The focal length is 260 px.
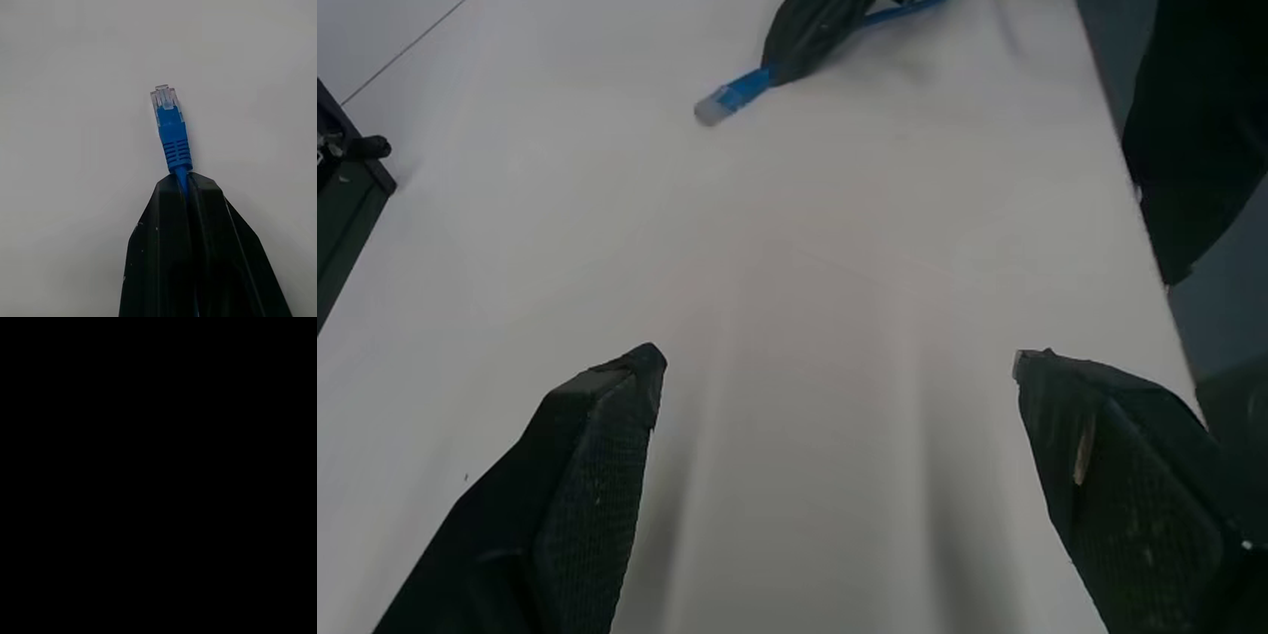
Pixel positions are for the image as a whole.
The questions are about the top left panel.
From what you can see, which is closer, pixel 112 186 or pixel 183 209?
pixel 183 209

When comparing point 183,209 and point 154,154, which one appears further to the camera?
point 154,154

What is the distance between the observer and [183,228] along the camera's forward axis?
6.3cm

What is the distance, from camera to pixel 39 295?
0.294 feet

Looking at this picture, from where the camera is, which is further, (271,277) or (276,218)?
(276,218)

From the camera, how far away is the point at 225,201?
7.3cm

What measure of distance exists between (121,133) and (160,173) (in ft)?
0.088

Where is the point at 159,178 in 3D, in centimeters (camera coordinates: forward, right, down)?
(11.1, 0.0, 0.9)

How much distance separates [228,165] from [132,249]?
65mm

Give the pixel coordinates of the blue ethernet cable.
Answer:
(173, 141)

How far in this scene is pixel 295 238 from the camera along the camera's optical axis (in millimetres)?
100

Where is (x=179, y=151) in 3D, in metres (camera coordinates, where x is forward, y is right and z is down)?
(0.102, 0.008, -0.003)

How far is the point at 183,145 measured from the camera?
0.103m

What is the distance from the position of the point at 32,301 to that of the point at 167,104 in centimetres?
9.1

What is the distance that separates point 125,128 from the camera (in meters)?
0.122

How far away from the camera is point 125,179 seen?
0.360ft

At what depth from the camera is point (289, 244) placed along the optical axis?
99 mm

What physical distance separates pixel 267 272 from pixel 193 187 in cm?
3.1
